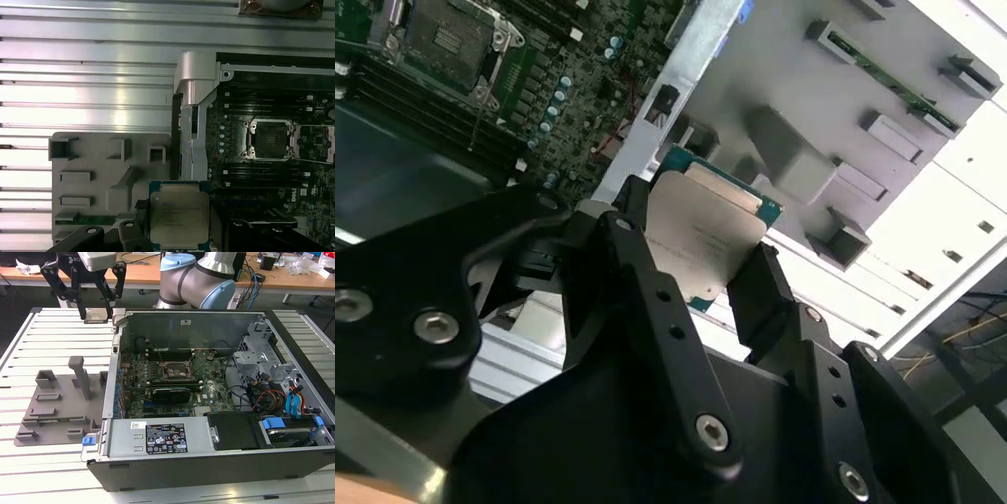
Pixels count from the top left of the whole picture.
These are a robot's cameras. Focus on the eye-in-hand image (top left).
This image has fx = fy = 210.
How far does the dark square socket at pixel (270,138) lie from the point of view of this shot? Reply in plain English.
377 mm, roughly.
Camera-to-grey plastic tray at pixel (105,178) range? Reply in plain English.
Estimated at 382 mm.
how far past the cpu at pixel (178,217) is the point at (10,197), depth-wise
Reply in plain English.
My estimate is 239 mm.
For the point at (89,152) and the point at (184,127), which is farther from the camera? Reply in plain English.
The farther one is the point at (89,152).
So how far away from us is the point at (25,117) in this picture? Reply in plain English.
The point at (25,117) sits about 381 mm away.
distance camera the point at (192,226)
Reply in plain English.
146 mm.
